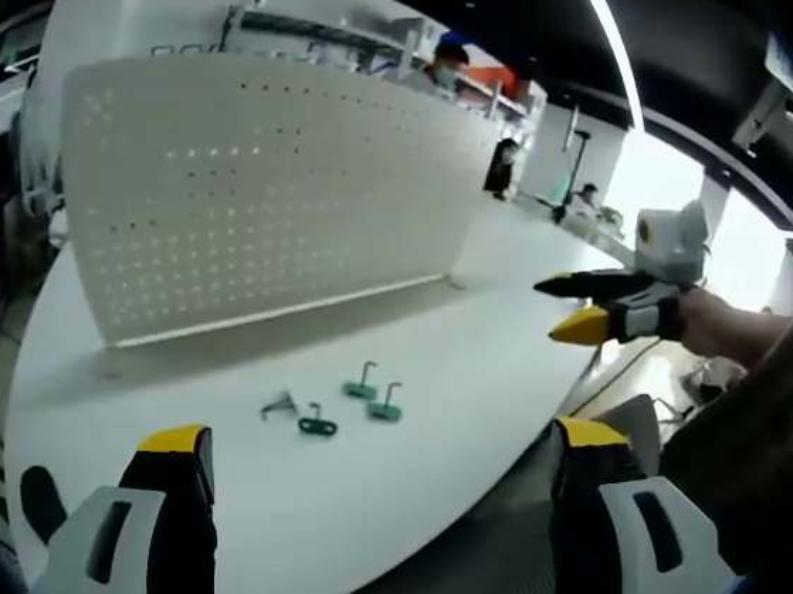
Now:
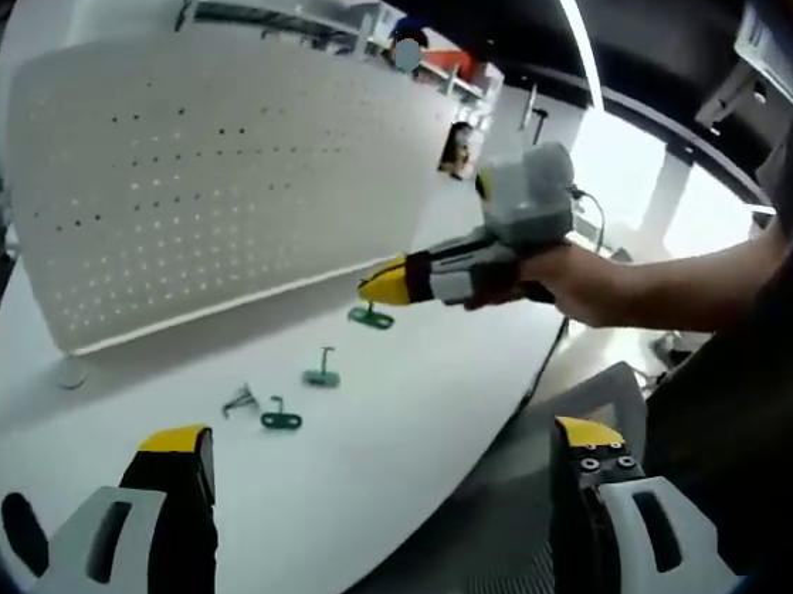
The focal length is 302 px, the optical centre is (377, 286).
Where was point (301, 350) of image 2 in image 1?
[345, 362]
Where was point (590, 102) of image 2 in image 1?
[631, 123]
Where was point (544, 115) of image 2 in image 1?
[586, 137]
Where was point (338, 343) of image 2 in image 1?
[381, 359]
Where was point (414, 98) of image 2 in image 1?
[461, 122]
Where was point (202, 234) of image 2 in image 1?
[253, 245]
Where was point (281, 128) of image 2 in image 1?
[334, 148]
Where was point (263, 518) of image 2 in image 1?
[290, 516]
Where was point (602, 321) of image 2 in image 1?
moved
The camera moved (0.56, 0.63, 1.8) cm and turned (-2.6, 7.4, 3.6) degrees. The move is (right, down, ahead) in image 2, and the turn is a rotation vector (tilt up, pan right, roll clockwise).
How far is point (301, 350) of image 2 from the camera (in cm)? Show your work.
Same point in image 1: (345, 362)
Lens distortion: small
Without the rotation = (345, 362) rotated by (2.6, -7.4, -3.6) degrees = (310, 352)
Parallax in x = 310 − 301 = 9 px, too small to triangulate
Depth by eye ≈ 38.6 cm
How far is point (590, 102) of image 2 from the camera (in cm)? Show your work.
Same point in image 1: (631, 123)
Lens distortion: too large to triangulate
Depth by eye ≈ 347.6 cm
